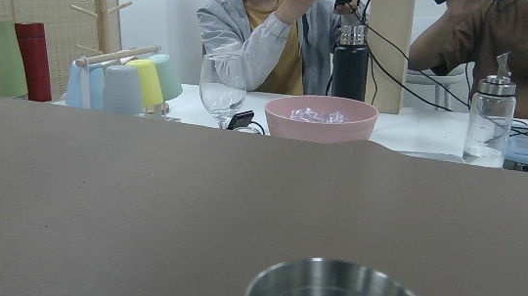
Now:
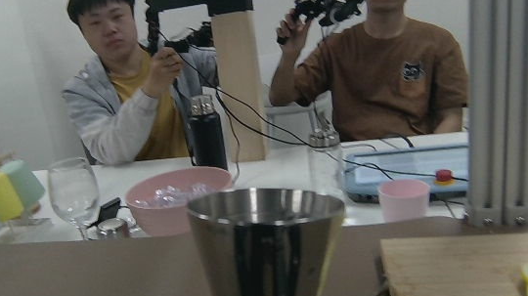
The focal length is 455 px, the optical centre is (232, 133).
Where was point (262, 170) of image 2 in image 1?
[395, 123]
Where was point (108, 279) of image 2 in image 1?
[259, 165]
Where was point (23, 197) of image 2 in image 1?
[164, 90]
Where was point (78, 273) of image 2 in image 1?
[228, 154]
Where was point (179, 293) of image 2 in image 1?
[337, 190]
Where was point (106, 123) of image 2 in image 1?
[236, 48]
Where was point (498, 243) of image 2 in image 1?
out of view
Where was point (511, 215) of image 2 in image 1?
out of view
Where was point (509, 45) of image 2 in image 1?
out of view
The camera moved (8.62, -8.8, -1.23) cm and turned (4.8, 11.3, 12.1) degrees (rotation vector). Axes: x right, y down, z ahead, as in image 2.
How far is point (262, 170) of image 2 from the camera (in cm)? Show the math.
Same point in image 1: (395, 123)
Lens distortion: small
With the camera's turn undone = (395, 123) rotated by (-4.8, -11.3, -12.1) degrees = (298, 137)
Disparity in x = 298 − 262 = 36 px
Pixels from centre = 298 − 232 = 66 px
Depth = (focal length × move right − pixels from centre × move ahead) ÷ disparity = (455 × 8.62 − 66 × (-1.23)) ÷ 36 = (3922.1 − (-81.18)) ÷ 36 = 4003.28 ÷ 36 = 111.2 cm
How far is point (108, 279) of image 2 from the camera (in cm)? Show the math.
Same point in image 1: (259, 165)
Lens distortion: small
With the camera's turn undone = (259, 165) rotated by (-4.8, -11.3, -12.1) degrees = (180, 207)
Disparity in x = 180 − 108 = 72 px
Pixels from centre = 180 − 232 = -52 px
Depth = (focal length × move right − pixels from centre × move ahead) ÷ disparity = (455 × 8.62 − (-52) × (-1.23)) ÷ 72 = (3922.1 − 63.96) ÷ 72 = 3858.14 ÷ 72 = 53.6 cm
